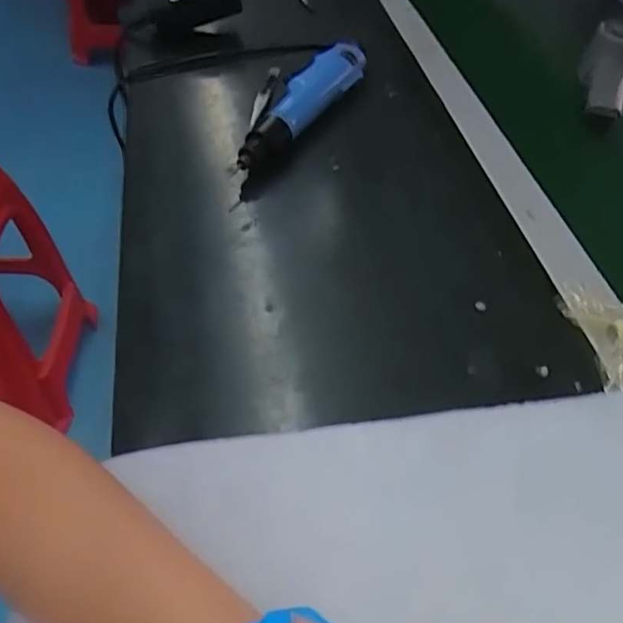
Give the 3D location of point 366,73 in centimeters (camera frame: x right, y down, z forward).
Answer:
(5.5, -23.9, 59.6)

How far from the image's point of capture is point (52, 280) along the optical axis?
1.268m

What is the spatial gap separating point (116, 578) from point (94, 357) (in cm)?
118.5

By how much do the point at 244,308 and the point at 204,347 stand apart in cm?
4.1

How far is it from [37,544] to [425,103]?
0.523m

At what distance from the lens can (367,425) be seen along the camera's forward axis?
0.331 m

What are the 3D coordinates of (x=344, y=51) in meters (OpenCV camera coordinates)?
(0.032, -0.250, 0.572)

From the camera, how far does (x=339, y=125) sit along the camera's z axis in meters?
0.563

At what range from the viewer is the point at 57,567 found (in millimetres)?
253

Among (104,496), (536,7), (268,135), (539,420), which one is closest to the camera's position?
(104,496)

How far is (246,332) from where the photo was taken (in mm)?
392

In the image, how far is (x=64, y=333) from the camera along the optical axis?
133.2 centimetres

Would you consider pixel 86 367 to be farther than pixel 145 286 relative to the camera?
Yes

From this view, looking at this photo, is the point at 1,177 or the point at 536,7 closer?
the point at 1,177

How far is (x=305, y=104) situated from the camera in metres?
0.549

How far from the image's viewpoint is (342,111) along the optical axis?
0.563 meters

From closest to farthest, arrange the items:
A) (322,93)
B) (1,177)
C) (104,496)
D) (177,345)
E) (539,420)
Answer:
(104,496) → (539,420) → (177,345) → (322,93) → (1,177)

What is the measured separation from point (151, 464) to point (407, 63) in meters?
0.464

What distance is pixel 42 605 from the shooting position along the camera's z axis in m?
0.254

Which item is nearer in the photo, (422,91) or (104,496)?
(104,496)

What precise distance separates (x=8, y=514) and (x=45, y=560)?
0.029m

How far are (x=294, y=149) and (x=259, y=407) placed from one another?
26.3 cm

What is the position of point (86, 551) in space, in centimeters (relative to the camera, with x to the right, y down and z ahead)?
(-9.4, 10.0, 25.0)
